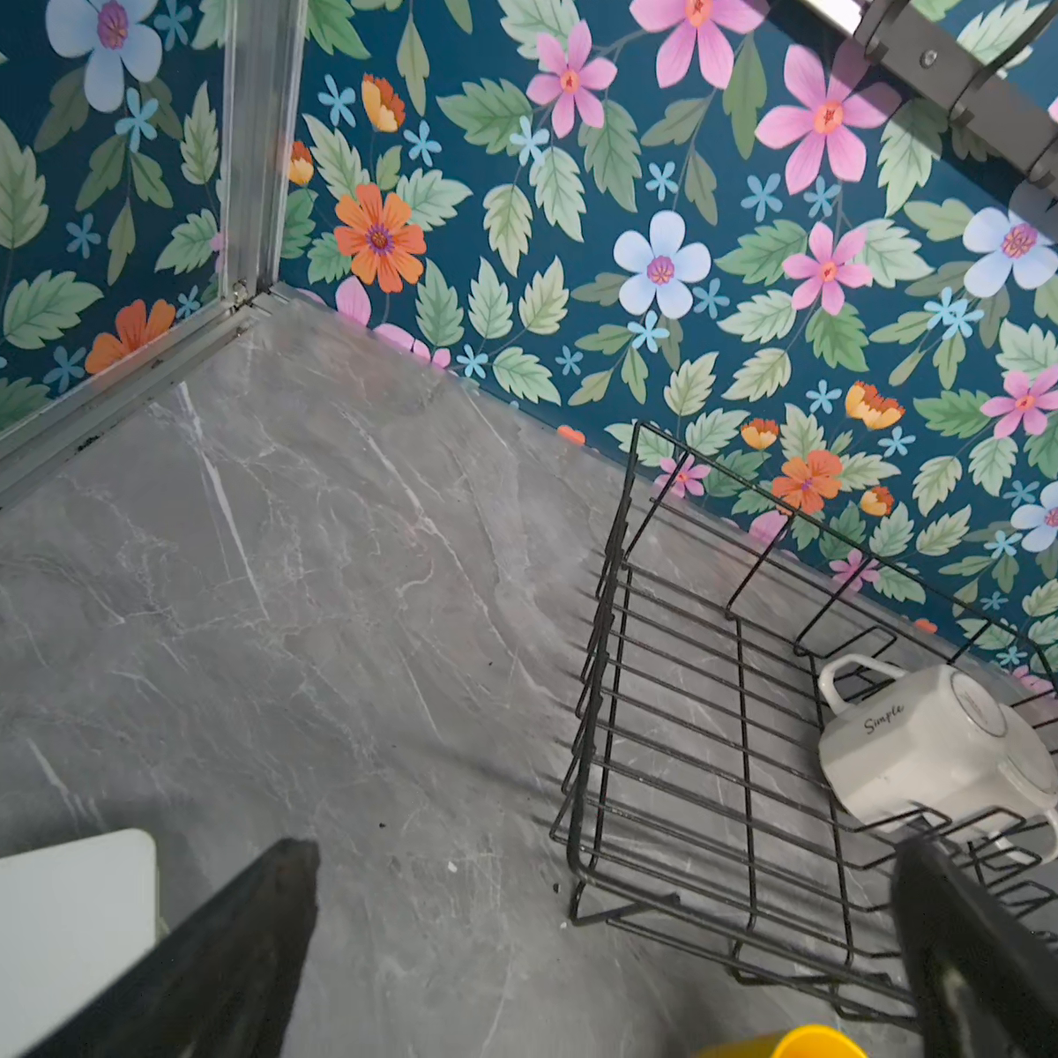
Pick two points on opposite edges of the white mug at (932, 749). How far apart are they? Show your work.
Physical span ≈ 17.3 cm
Opposite edges: (826, 726), (1057, 777)
Span in the image = √((1057 − 826)² + (777 − 726)²) = 237 px
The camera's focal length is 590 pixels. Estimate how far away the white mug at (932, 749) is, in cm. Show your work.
Distance from the camera = focal length × physical span / span in the image = 590 × 17.3 / 237 = 43.1 cm
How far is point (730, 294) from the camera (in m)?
0.552
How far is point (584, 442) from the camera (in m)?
0.660
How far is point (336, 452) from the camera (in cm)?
46.7
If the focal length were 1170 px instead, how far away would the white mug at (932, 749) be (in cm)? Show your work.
Distance from the camera = focal length × physical span / span in the image = 1170 × 17.3 / 237 = 85.4 cm
